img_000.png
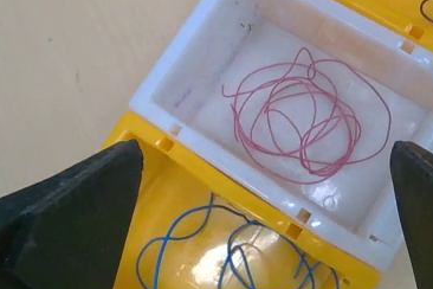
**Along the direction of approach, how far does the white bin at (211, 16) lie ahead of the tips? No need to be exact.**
about 5 in

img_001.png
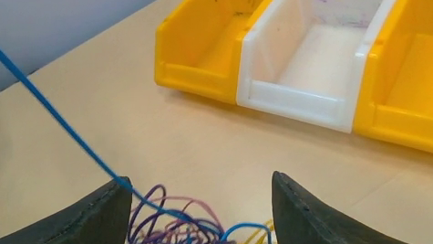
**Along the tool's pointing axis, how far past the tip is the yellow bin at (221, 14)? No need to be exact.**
about 14 in

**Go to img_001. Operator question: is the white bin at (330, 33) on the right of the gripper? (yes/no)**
yes

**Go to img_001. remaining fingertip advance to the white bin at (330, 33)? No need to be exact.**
about 12 in

